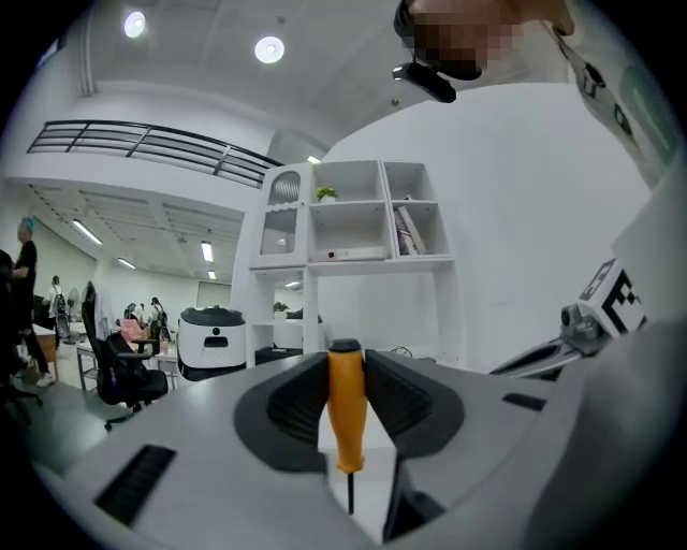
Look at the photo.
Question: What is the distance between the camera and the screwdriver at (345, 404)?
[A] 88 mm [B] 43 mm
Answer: A

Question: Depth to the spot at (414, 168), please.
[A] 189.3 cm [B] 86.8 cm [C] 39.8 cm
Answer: B

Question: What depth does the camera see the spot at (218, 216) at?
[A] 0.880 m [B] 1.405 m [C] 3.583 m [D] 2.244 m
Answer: D

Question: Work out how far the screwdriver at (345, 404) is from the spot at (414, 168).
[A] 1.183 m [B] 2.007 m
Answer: A

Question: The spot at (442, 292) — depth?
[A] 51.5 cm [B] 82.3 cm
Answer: B

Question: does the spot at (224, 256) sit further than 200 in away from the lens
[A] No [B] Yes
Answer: A

